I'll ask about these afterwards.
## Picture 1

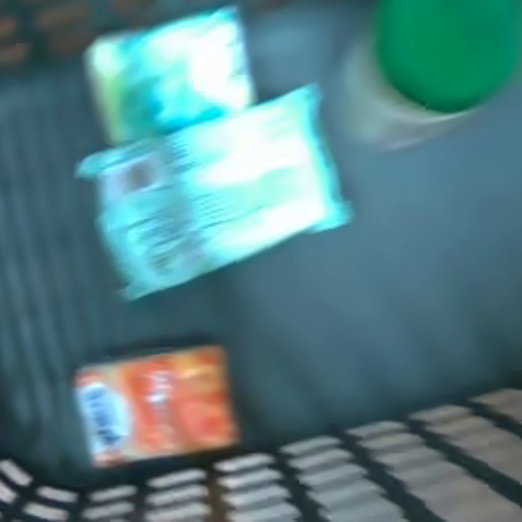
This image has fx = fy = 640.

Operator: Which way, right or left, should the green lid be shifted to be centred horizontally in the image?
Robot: left
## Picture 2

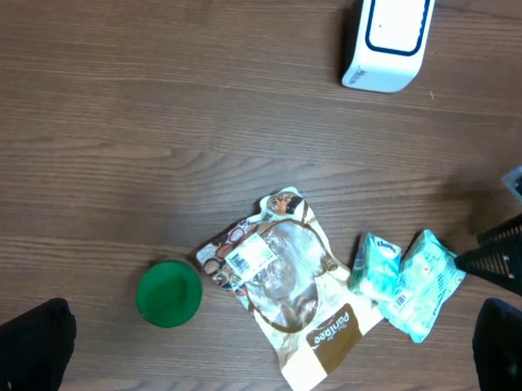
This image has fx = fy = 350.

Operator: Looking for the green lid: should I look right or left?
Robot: left
